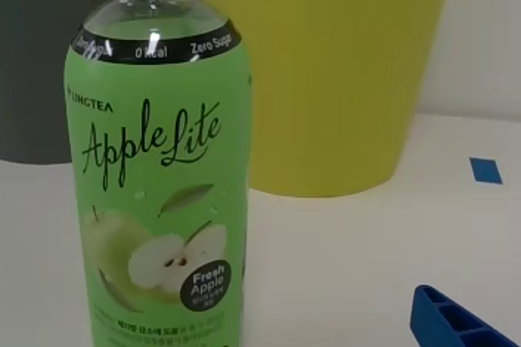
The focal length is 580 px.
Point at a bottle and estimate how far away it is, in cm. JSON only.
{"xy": [158, 185], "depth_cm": 17.9}
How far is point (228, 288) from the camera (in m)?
0.21
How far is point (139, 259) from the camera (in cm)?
19.2
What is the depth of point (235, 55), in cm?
17.8
